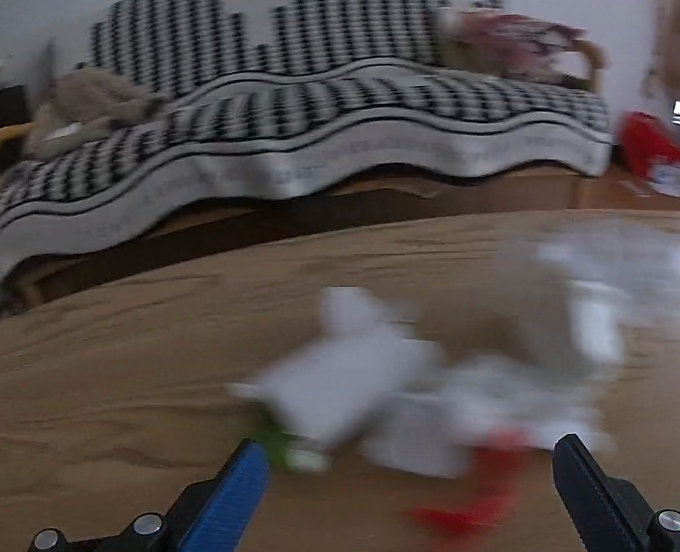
Which is at less depth: the wooden table at [79, 433] or the striped black-and-white sofa at [300, 107]?
A: the wooden table
B: the striped black-and-white sofa
A
what's the real distance the striped black-and-white sofa at [300, 107] to the wooden table at [79, 433]
A: 746 millimetres
B: 6347 millimetres
C: 3109 millimetres
D: 1523 millimetres
A
Given the surface at [566, 328] and the surface at [441, 122], return the one farther from the camera.
A: the surface at [441, 122]
B: the surface at [566, 328]
A
Give me the depth of the red scrap at [483, 491].
A: 173 millimetres
B: 123 millimetres
A
Would you say the surface at [436, 343] is behind the surface at [252, 261], depth-wise, from the camera's view?
A: No
B: Yes
A
From the red scrap at [483, 491], how far is the surface at [252, 261]?
A: 948 millimetres
B: 279 millimetres
C: 514 millimetres
B
Checking: how far is the surface at [115, 87] from my camera right now?
A: 145 millimetres
B: 1001 millimetres
C: 276 millimetres
D: 526 millimetres
B
farther from camera: the surface at [98, 295] than the surface at [611, 430]?
A: Yes
B: No
A
